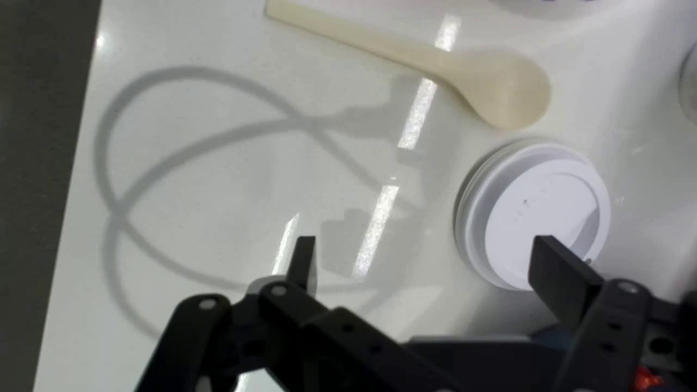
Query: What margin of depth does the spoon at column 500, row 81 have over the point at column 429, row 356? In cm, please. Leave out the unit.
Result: 11.5
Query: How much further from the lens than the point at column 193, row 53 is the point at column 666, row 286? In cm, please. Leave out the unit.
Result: 9.2
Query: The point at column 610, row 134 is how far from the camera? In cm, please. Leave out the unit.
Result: 22.9
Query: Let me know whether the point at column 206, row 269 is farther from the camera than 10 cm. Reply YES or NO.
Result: YES.
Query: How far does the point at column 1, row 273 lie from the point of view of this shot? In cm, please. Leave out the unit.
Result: 102.0
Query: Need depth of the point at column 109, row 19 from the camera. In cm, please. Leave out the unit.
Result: 17.2
